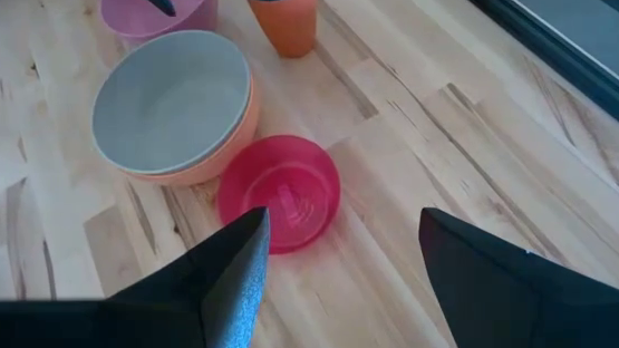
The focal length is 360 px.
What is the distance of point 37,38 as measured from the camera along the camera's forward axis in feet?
1.791

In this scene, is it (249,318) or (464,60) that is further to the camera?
(464,60)

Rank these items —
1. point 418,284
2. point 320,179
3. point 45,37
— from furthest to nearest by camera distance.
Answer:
point 45,37
point 320,179
point 418,284

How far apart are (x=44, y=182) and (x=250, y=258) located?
18.70 inches

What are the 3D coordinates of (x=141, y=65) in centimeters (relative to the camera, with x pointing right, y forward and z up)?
(-18.2, 38.8, 11.8)

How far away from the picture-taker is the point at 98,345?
0.035 meters

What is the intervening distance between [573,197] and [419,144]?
0.151m

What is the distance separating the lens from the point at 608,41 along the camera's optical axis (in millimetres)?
1270

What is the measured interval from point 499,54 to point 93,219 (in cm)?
50.1

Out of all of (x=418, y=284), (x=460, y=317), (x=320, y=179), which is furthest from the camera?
(x=320, y=179)

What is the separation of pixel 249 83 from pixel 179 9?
0.820 feet

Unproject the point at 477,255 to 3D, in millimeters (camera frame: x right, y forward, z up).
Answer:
(35, 76, -17)

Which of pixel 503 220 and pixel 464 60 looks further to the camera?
pixel 464 60

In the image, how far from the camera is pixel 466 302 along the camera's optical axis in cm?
8.1

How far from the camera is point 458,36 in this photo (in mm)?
426

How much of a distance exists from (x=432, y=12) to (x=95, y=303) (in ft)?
1.620

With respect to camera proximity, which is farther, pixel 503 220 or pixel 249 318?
pixel 503 220

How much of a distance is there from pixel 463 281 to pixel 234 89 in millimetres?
369

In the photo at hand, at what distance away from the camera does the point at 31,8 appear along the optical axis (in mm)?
576

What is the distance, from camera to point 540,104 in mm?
378

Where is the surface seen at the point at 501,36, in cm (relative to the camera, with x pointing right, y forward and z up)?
(22.6, 41.6, 16.2)

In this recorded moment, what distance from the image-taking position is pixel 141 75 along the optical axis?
0.393m

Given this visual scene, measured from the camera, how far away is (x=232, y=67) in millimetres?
391
